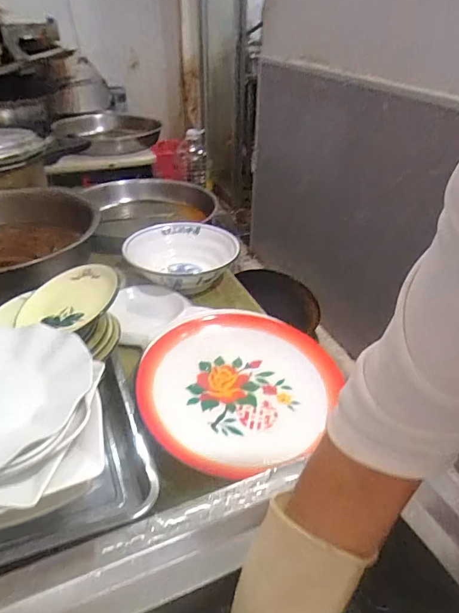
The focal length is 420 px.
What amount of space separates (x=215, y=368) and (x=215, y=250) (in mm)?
407

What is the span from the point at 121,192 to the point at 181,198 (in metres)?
0.18

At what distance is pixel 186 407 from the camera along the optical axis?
0.53m

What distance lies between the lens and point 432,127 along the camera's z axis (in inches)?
51.29

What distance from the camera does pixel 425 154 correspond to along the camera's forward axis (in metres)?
1.33

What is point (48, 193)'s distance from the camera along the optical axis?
3.222ft

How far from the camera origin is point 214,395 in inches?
21.70

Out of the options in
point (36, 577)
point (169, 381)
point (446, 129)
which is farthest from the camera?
point (446, 129)

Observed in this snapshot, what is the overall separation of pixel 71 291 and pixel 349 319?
1593mm

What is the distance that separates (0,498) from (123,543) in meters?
0.11

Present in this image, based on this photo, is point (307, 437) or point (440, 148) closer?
point (307, 437)

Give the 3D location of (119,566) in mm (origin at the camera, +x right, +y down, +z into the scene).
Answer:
(-96, 228, 338)

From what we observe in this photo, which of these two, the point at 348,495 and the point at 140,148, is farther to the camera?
the point at 140,148

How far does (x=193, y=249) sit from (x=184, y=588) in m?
0.71

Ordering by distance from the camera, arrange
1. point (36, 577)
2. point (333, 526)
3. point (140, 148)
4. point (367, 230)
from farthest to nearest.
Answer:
point (367, 230)
point (140, 148)
point (36, 577)
point (333, 526)

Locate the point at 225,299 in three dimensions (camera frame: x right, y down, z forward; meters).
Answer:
(-0.009, -0.012, 0.835)

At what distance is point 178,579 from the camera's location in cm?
33.4

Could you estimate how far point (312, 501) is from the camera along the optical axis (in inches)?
11.26

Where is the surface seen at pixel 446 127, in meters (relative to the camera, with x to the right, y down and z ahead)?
(0.617, -0.501, 1.299)

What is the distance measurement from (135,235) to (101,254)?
130 mm

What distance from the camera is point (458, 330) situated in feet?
0.74

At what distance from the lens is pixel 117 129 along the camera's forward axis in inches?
67.70

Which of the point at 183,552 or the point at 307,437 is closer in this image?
the point at 183,552
